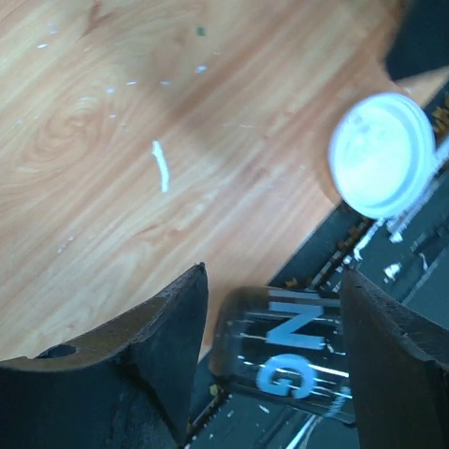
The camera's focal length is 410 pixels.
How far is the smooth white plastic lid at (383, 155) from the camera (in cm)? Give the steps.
Physical span ≈ 9.3 cm
Opposite edges: (368, 97), (398, 214)
Span in pixels = sqrt((398 - 368)^2 + (214 - 97)^2) = 121 px
Distance from the camera = focal length * physical span / span in pixels = 410 * 9.3 / 121 = 31.5 cm
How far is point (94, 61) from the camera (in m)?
0.255
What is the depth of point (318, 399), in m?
0.231
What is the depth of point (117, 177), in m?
0.262
